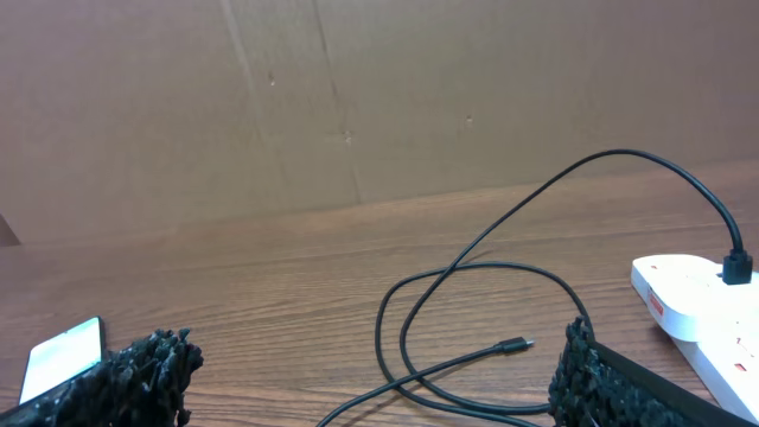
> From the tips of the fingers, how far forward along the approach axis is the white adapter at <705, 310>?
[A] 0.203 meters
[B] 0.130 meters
B
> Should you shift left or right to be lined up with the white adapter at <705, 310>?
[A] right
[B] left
A
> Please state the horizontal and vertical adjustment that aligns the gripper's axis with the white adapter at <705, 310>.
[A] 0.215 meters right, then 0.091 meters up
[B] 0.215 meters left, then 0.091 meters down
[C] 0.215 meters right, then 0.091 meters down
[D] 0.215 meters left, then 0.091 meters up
C
